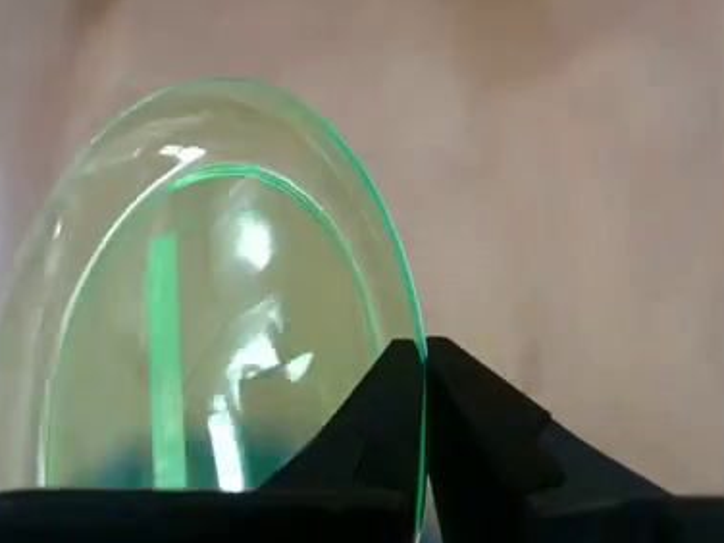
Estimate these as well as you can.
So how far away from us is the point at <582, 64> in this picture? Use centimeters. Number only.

25.7

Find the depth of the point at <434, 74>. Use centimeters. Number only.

28.1

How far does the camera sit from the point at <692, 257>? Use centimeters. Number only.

22.4

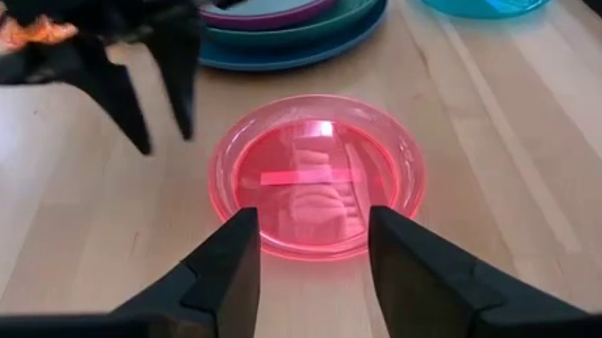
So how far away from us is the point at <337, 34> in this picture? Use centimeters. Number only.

41.7

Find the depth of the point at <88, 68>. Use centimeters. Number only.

26.7

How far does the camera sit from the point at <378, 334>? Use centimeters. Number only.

24.9

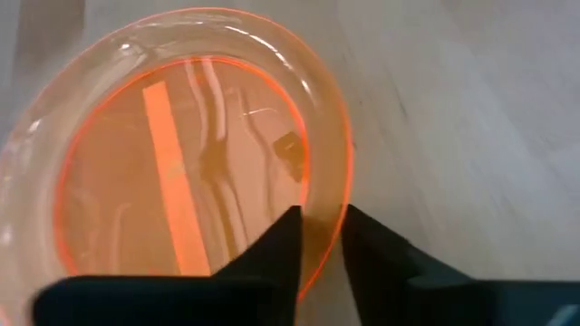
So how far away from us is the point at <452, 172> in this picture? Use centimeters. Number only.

10.3

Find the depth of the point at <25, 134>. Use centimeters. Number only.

14.7

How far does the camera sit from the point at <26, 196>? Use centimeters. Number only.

13.7

